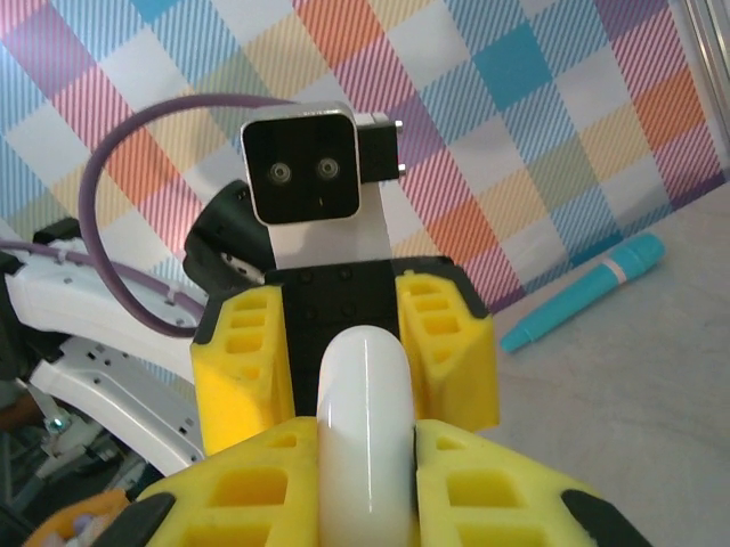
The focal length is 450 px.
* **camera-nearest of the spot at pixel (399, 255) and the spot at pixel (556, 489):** The spot at pixel (556, 489).
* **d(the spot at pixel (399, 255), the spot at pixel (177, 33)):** 44 cm.
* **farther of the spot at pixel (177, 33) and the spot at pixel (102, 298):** The spot at pixel (177, 33).
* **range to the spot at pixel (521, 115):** 65 cm.
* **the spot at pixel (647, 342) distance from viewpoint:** 48 cm.
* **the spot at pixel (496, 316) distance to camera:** 68 cm.
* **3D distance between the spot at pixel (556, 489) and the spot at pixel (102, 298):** 35 cm.
